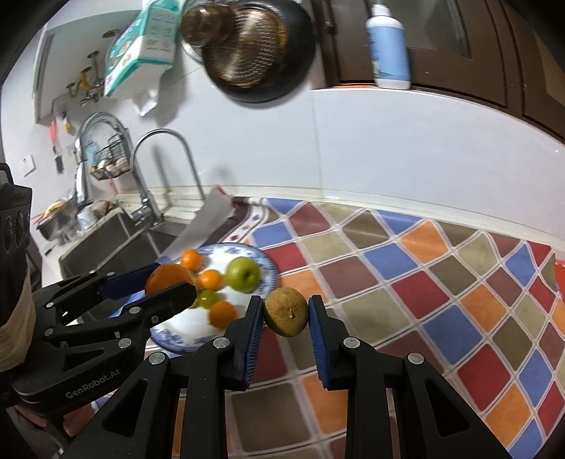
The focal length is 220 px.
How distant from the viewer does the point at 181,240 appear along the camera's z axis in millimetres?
391

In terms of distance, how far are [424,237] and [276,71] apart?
35.8 centimetres

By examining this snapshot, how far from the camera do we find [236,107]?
1.193 ft

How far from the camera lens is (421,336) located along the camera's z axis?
0.657 feet

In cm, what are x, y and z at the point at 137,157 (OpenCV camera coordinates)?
(-53.1, -30.7, 60.6)

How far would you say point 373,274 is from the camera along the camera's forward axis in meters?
0.291

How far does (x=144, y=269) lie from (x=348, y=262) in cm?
27.1

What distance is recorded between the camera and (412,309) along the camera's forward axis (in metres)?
0.232

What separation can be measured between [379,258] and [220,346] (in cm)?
29.9

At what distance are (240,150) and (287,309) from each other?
40.2 centimetres

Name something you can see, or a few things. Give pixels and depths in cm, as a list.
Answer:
- plate [268,263]: 32.6 cm
- small brownish-yellow fruit [286,311]: 11.1 cm
- orange [165,277]: 14.4 cm

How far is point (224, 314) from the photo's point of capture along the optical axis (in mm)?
243

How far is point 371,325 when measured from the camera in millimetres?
229

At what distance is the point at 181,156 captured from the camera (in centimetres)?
51.2

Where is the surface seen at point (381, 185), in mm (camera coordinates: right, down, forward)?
(166, -100, 343)

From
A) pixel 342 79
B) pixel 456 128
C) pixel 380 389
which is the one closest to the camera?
pixel 380 389

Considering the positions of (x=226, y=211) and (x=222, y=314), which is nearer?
(x=222, y=314)

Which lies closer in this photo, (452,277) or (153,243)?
(452,277)
